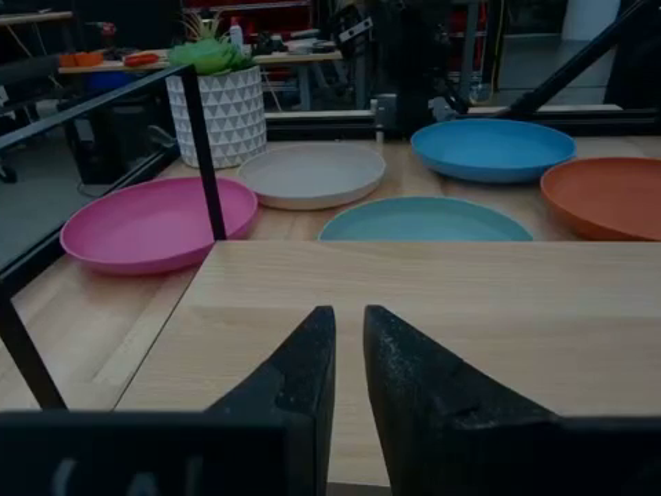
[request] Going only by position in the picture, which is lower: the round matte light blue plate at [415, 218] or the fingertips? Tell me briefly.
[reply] In the picture, the fingertips appear lower than the round matte light blue plate at [415, 218].
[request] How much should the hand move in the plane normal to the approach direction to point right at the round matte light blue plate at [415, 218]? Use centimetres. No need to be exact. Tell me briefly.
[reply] It's 9 centimetres right and 7 centimetres down.
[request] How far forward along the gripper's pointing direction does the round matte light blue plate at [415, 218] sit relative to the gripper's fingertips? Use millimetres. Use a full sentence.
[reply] The fingertips would come level with the round matte light blue plate at [415, 218] after a forward move of 352 millimetres.
